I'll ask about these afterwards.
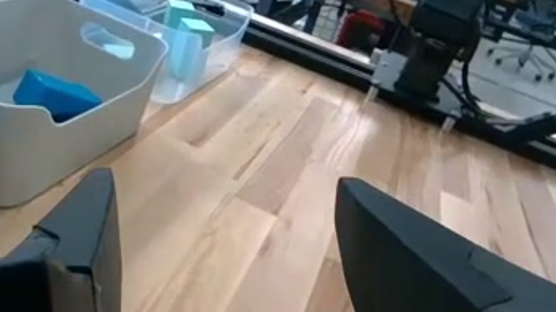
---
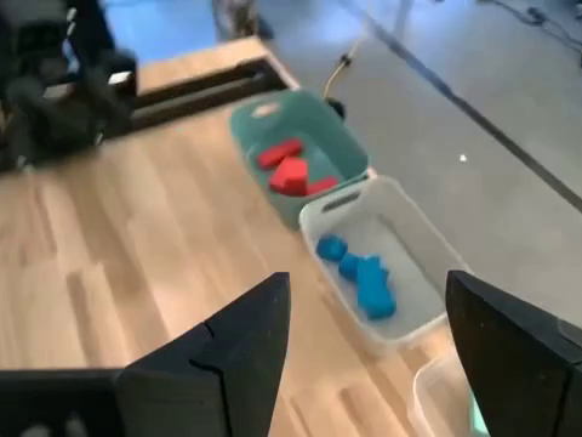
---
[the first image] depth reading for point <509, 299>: 66 millimeters
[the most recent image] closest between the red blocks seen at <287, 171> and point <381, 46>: the red blocks seen at <287, 171>
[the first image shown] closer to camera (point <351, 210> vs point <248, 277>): point <351, 210>
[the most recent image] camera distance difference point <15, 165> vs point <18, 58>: 228 millimeters
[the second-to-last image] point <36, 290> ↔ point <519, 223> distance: 568 millimeters
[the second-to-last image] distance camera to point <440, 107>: 722 millimeters
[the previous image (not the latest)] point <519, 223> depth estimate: 546 millimeters
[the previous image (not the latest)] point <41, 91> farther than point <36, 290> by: 326 millimeters
